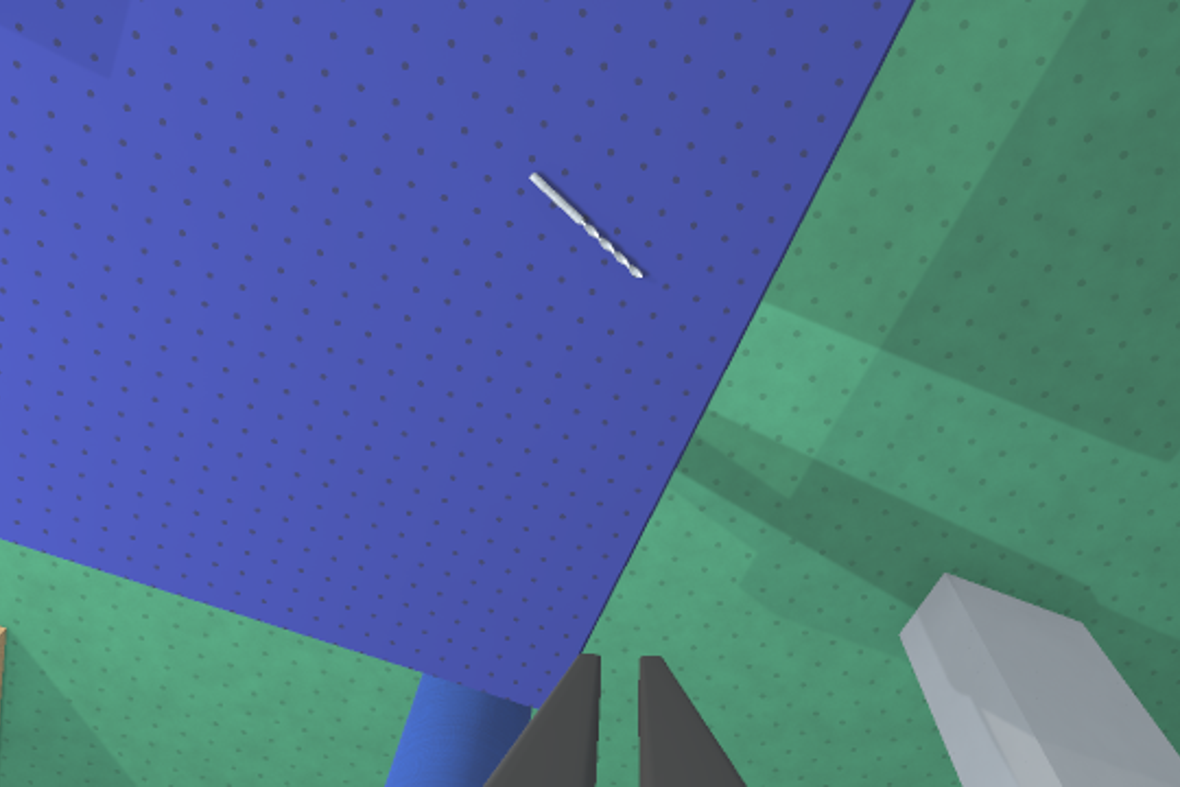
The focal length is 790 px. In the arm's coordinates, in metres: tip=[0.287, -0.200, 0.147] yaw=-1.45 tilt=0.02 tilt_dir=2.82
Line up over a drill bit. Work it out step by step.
Drill bit: pixel (580, 219)
Spot straight below the gripper: (631, 337)
Offset right in the picture ≈ -0.020 m
Offset up in the picture ≈ 0.049 m
Picture right, in the arm's axes = (cos(yaw), sin(yaw)) = (cos(-1.45), sin(-1.45)) = (0.121, -0.993)
Picture up, in the arm's axes = (-sin(yaw), cos(yaw)) = (0.993, 0.121)
Move = offset right × picture right + offset up × picture up = -0.020 × (0.121, -0.993) + 0.049 × (0.993, 0.121) = (0.046, 0.026) m
New position = tip + move = (0.287, -0.200) + (0.046, 0.026) = (0.333, -0.174) m
Length of the move = √(0.046² + 0.026²) = 0.053 m
Lined up to begin with (within 0.02 m)? 0.053 ≥ 0.02, so no
